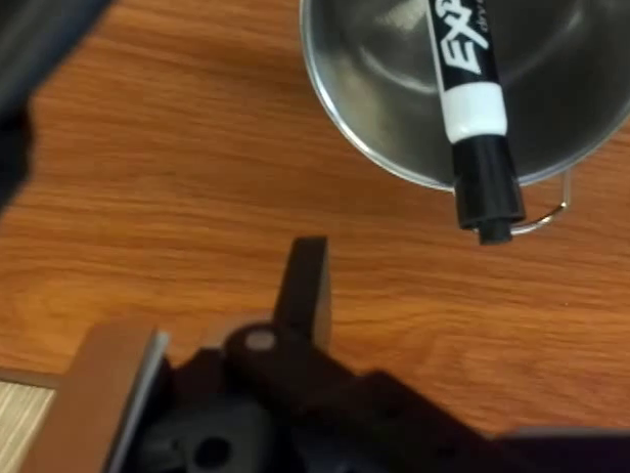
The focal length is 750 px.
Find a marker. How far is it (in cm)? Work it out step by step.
Location: (489, 196)
Edges: (432, 47), (491, 37)
Apparent size = √((491 − 432)² + (47 − 37)²) = 60 px
Actual size ≈ 1.6 cm
Distance from the camera = focal length × actual size / apparent size = 750 × 1.6 / 60 = 20.0 cm
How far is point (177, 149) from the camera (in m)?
0.283
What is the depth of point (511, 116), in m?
0.240
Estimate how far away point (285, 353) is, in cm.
10.8
